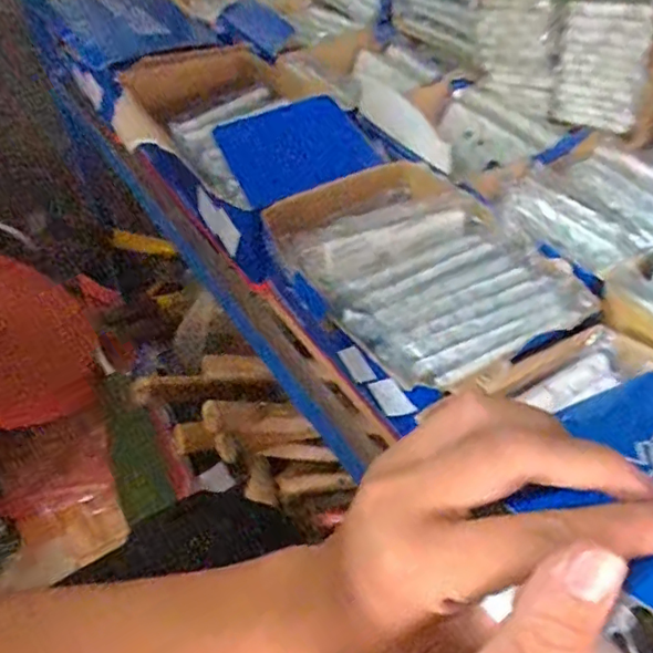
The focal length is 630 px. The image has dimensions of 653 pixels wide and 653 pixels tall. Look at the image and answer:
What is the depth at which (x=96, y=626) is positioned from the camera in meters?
0.295

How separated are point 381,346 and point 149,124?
1.487ft

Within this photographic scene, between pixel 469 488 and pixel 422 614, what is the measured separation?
44 mm

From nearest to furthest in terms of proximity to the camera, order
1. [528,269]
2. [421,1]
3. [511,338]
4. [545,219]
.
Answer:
1. [511,338]
2. [528,269]
3. [545,219]
4. [421,1]

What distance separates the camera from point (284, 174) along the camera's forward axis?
1.903 ft

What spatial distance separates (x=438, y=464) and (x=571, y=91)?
47.9 cm

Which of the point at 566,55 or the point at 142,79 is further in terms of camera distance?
the point at 142,79

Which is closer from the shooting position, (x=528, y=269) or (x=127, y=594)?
(x=127, y=594)

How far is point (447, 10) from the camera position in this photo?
2.305 feet

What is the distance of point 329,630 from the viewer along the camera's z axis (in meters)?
0.234

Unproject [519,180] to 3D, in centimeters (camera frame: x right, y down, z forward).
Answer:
(16.5, -12.5, 53.5)

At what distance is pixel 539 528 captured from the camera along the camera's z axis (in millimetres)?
192

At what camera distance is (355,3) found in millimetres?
778

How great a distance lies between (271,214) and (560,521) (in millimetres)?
353

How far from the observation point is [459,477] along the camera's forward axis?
0.204 m

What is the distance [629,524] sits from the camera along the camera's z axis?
0.623 ft

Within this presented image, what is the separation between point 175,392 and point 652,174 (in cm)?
65.2

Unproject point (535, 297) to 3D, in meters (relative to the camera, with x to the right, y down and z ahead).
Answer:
(0.143, -0.020, 0.429)

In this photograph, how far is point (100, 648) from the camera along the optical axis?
291mm

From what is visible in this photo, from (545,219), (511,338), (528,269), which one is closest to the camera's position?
(511,338)

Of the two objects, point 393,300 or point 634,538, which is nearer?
point 634,538

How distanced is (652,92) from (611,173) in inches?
2.74

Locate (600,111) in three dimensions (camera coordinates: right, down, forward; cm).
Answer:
(24.5, -19.3, 56.0)
